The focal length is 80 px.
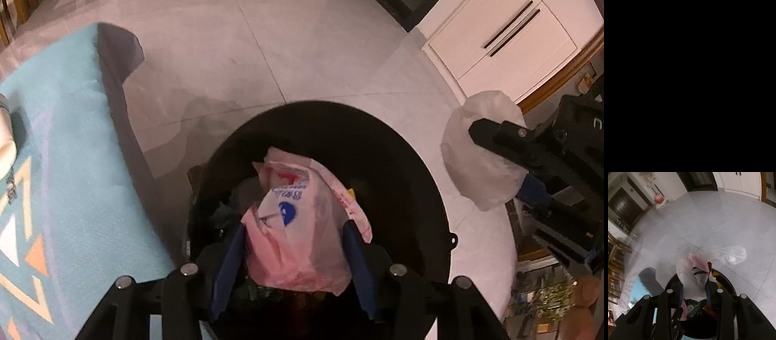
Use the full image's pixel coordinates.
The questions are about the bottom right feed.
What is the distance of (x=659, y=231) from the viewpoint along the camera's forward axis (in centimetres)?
112.4

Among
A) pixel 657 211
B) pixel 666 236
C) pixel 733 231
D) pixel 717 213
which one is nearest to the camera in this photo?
pixel 733 231

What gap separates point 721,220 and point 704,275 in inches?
30.61

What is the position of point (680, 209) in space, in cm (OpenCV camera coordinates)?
(-20.3, -79.2, 119.3)

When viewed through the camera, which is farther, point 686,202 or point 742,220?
point 686,202

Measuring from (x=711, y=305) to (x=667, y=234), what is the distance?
3.434 feet

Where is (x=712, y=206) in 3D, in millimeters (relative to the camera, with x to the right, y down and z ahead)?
(262, -650, 885)

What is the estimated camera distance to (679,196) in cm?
160.4

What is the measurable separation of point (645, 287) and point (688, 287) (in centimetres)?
34.8

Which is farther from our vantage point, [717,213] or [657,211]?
[657,211]

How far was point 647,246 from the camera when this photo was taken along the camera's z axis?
1107 mm

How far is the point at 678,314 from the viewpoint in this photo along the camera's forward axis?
0.14 m

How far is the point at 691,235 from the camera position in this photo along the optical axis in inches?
30.97

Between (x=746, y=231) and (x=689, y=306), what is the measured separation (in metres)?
0.70

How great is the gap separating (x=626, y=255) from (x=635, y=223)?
6.808 ft

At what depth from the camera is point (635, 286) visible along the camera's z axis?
14.36 inches

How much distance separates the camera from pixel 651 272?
0.51m

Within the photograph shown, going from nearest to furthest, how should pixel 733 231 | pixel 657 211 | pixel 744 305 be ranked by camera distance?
pixel 744 305
pixel 733 231
pixel 657 211

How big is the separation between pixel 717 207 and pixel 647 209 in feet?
11.20

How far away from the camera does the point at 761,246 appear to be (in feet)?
1.46

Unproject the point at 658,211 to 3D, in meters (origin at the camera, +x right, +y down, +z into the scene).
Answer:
(-0.918, -1.192, 1.759)

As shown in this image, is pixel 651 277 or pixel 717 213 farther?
pixel 717 213

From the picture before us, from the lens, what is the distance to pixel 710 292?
0.08m
